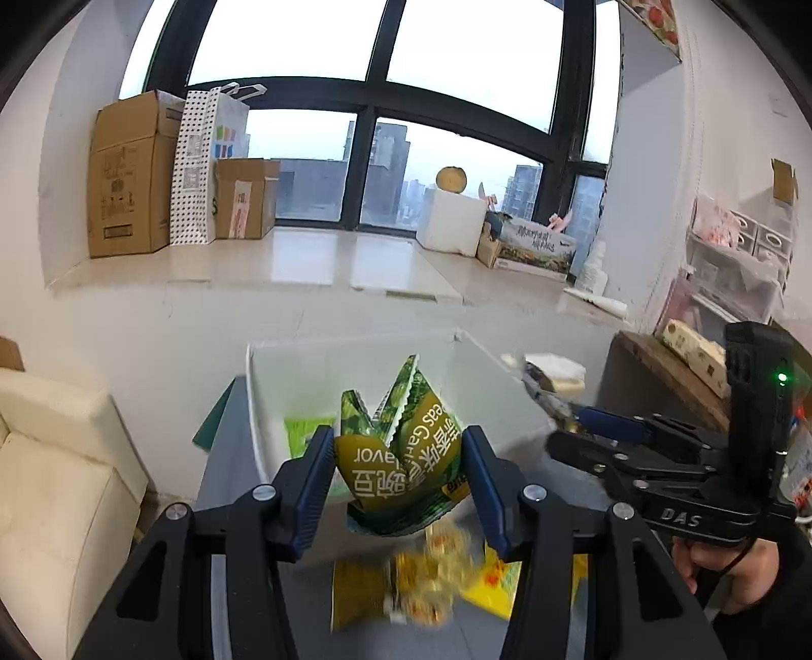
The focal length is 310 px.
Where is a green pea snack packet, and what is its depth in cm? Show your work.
Pixel: (399, 461)
Edges: (336, 459), (461, 434)
Size in the image = sqrt((461 - 336)^2 + (459 - 434)^2) = 127 px
True size: about 4.8 cm
Depth = focal length * true size / size in the image = 310 * 4.8 / 127 = 11.7 cm
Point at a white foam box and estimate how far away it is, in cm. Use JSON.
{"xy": [294, 379], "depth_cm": 35.9}
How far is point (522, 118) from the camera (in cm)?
82.4
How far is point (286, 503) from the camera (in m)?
0.07
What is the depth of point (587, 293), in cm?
76.7
